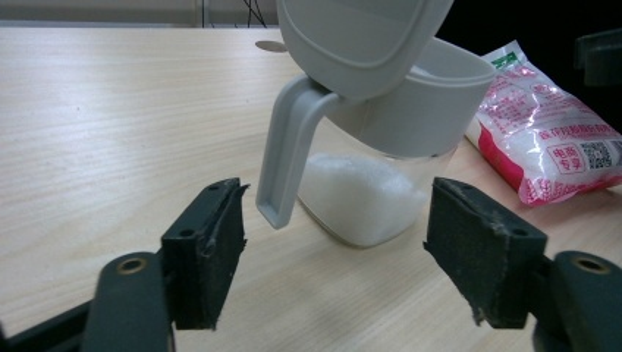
Along the camera's viewing axis, the container at <382, 198> is 16.4 centimetres out.
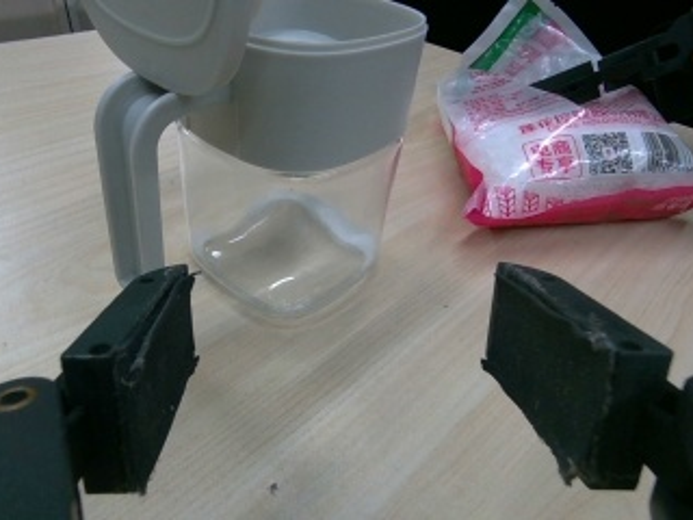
Along the camera's viewing axis, the pink bag at <585, 152> is 23.6 centimetres out.
